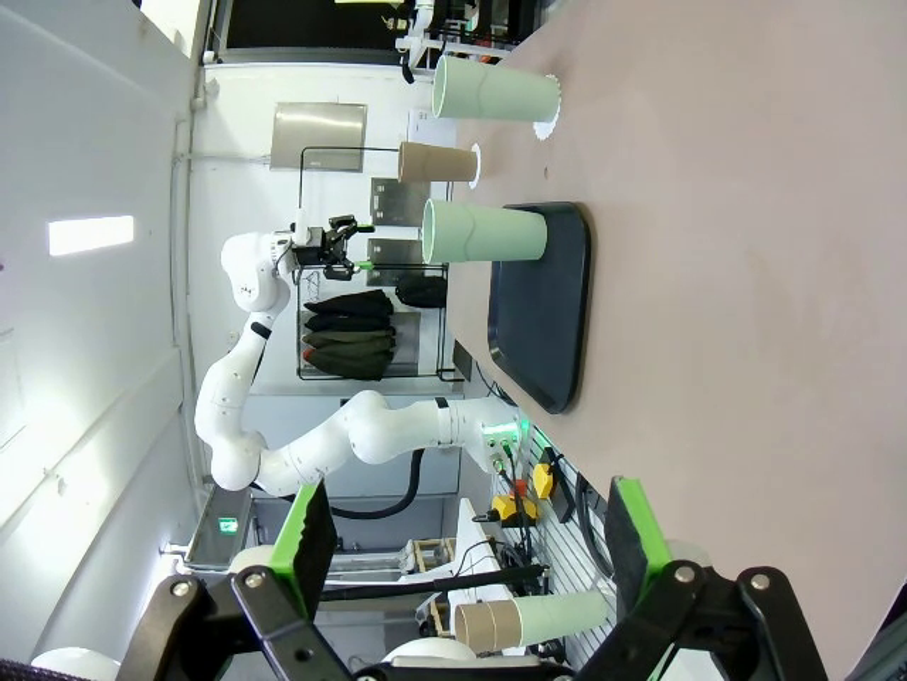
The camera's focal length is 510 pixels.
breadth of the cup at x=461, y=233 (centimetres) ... 6.9
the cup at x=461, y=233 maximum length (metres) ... 0.170
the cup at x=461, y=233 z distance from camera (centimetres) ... 63.4
